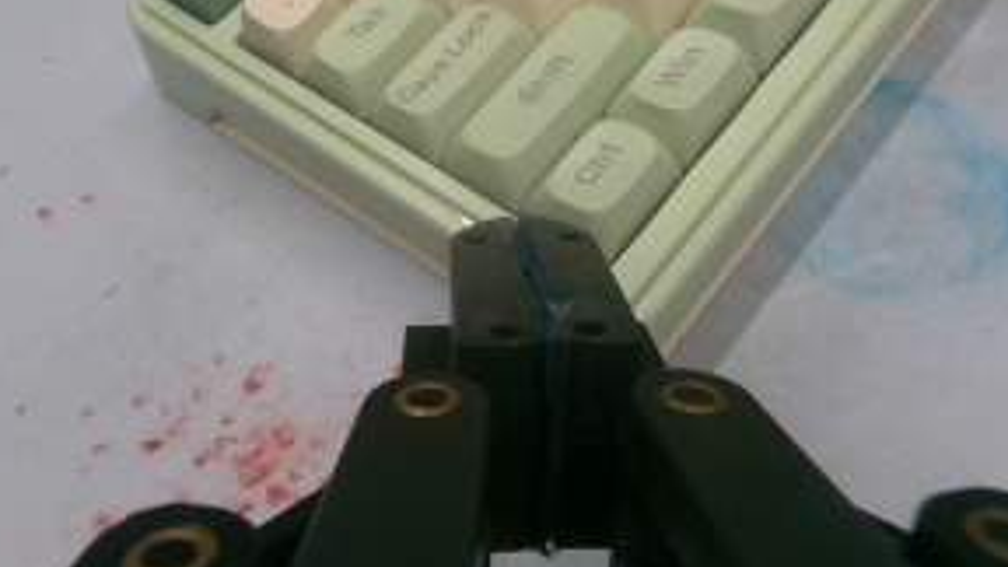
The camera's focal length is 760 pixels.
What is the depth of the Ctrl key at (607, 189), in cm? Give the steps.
Real span ≈ 1.6 cm
Edges: (569, 159), (646, 219)
Span in pixels = √((646 − 569)² + (219 − 159)²) = 98 px
Depth = focal length × real span ÷ span in pixels = 760 × 1.6 ÷ 98 = 12.4 cm
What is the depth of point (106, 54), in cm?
21.2
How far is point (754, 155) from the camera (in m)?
0.13
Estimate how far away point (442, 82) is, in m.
0.14
